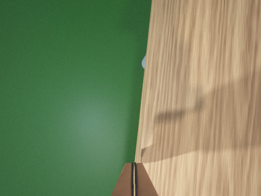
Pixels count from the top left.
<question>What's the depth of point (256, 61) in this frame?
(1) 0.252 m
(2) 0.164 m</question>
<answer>2</answer>
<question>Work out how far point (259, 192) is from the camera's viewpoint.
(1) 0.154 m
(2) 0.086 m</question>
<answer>1</answer>
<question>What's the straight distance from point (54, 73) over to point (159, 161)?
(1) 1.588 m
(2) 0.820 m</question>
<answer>2</answer>
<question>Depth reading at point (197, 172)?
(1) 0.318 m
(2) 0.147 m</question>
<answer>2</answer>
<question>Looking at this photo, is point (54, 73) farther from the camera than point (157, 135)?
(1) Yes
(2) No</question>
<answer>1</answer>
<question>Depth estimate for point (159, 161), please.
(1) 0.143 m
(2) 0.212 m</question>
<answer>1</answer>
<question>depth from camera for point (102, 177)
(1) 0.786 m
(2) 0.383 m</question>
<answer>1</answer>
